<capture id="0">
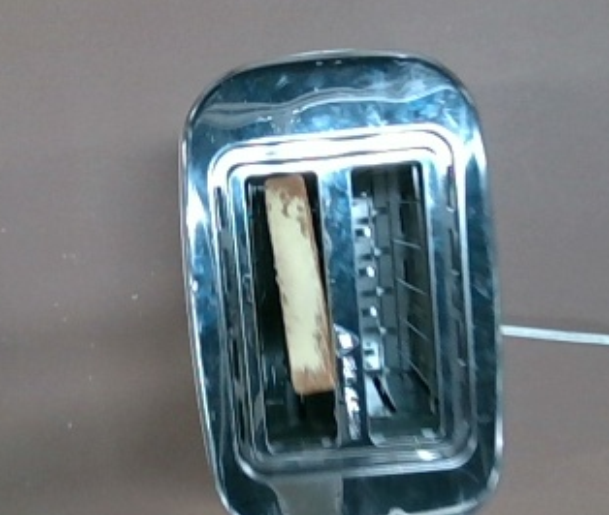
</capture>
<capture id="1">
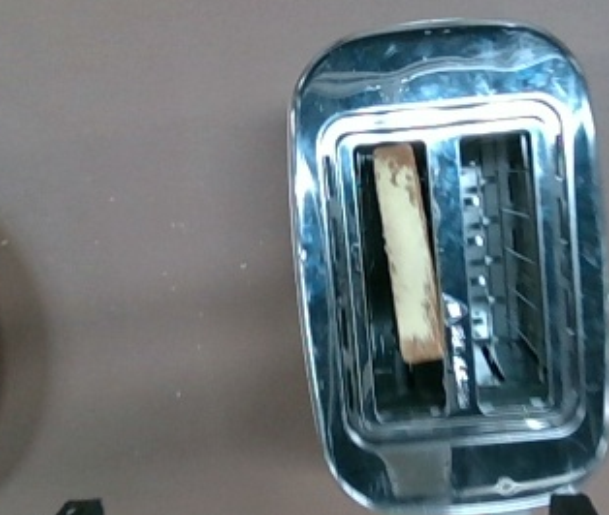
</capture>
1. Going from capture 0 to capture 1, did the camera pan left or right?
left
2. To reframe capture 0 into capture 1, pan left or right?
left
